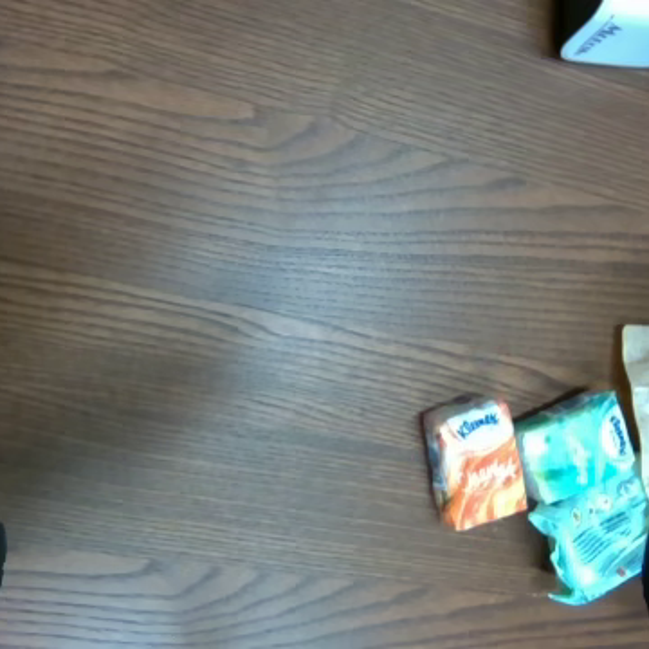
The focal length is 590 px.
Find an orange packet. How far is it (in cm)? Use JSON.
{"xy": [469, 433], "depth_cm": 36.1}
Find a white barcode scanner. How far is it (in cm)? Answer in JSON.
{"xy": [617, 33], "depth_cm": 36.6}
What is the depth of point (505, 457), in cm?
36.6
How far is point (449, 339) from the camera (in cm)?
38.9
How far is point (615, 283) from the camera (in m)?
0.41
